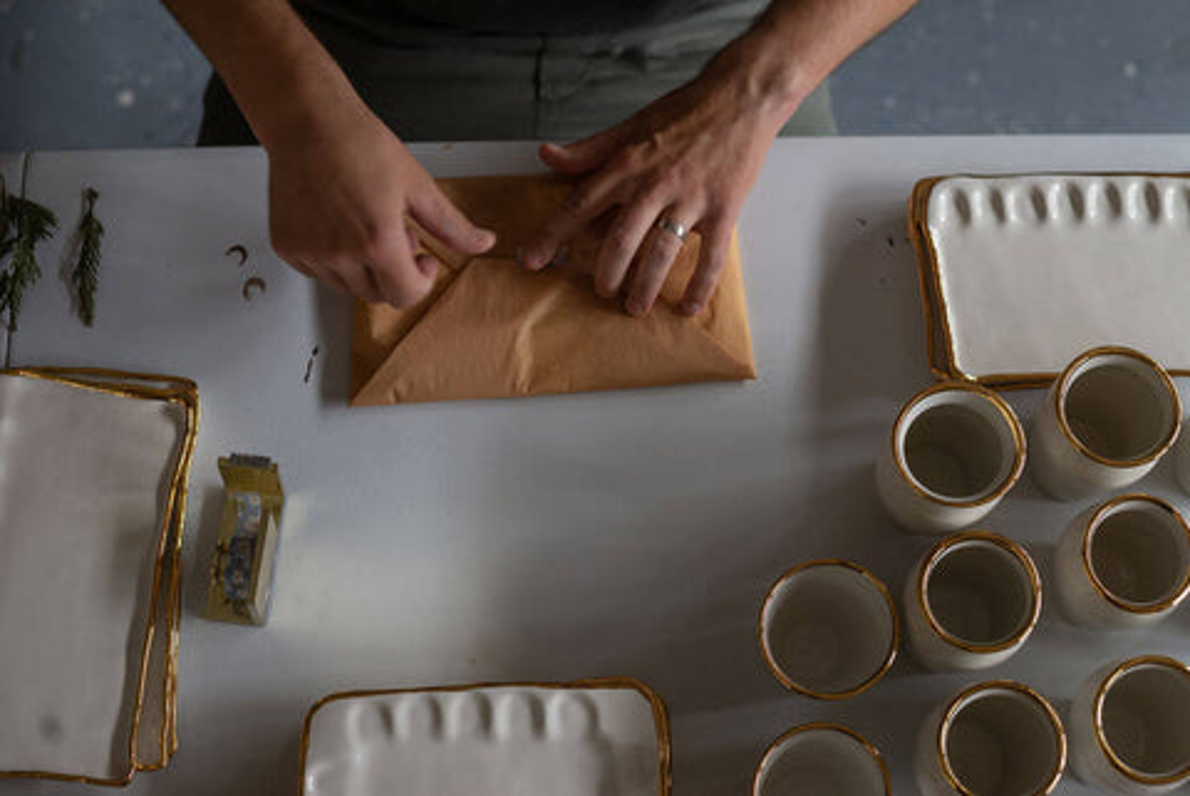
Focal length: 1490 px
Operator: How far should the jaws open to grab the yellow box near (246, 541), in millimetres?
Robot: 34 millimetres
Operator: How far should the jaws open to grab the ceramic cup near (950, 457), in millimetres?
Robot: 78 millimetres
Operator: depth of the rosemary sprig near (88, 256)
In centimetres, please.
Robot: 96.1 centimetres
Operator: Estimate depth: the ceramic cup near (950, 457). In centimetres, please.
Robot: 91.5 centimetres
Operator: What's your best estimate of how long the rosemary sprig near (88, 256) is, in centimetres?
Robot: 8.6 centimetres
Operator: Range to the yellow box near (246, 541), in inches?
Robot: 35.3 inches
